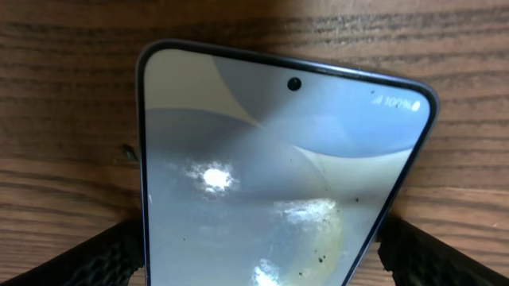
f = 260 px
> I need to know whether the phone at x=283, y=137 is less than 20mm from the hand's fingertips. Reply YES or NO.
NO.
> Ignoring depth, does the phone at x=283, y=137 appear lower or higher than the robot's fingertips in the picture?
Higher.
